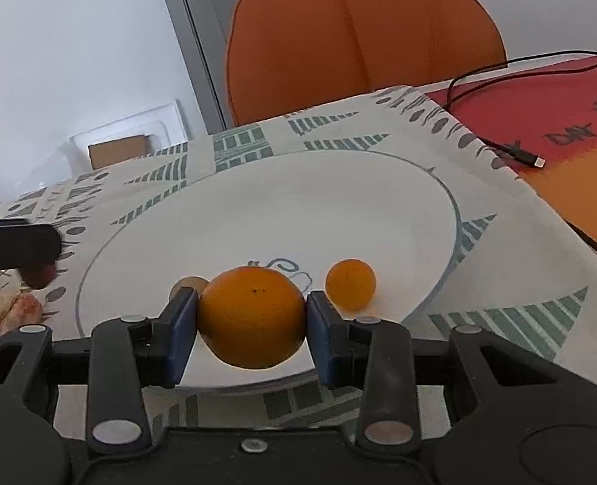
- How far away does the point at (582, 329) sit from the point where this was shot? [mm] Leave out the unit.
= 178
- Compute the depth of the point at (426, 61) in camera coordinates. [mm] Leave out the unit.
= 728
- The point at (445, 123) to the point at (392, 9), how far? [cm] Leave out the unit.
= 47
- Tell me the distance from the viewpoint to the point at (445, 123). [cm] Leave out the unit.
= 36
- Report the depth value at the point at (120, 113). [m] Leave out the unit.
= 1.63
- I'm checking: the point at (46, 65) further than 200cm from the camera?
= Nope.
